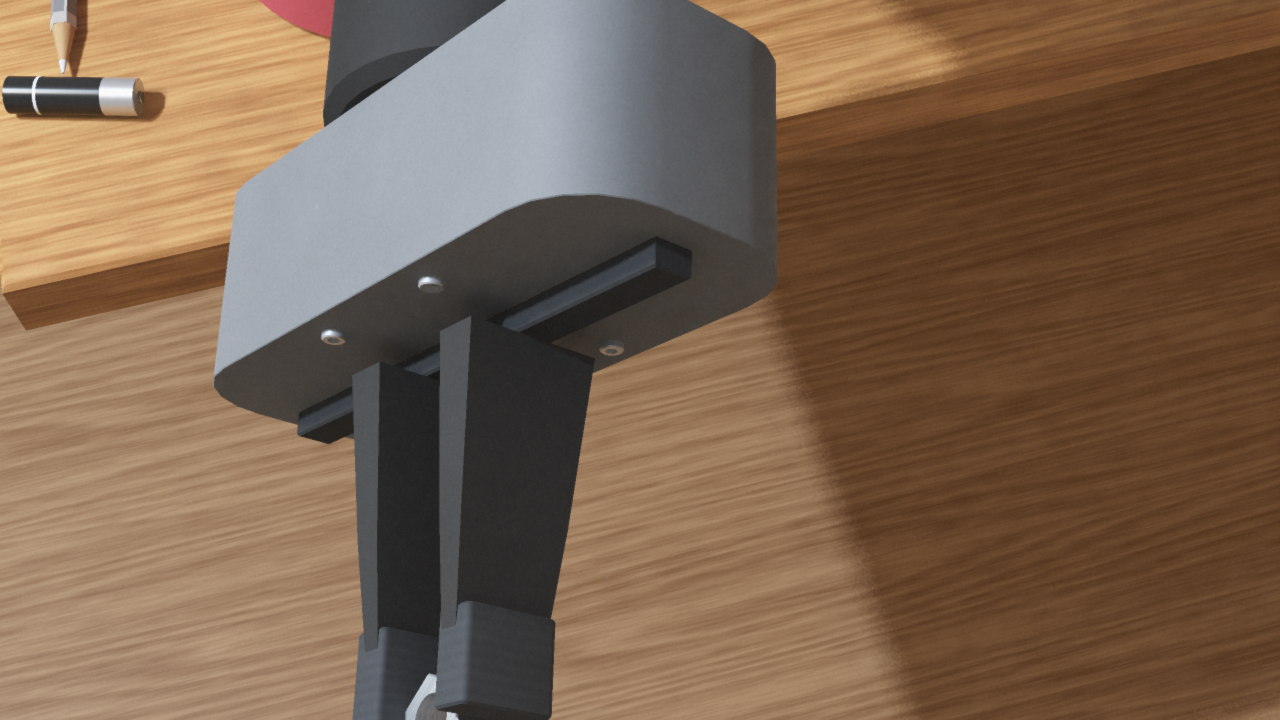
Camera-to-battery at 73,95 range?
66.1 cm
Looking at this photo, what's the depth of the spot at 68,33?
68.3 cm
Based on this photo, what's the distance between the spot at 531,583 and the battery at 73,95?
41.1 cm
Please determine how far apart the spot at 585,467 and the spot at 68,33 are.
91.1 cm
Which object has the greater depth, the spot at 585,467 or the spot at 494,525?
the spot at 585,467
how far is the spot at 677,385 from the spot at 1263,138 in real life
62.5 cm
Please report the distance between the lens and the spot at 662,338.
35.1 cm
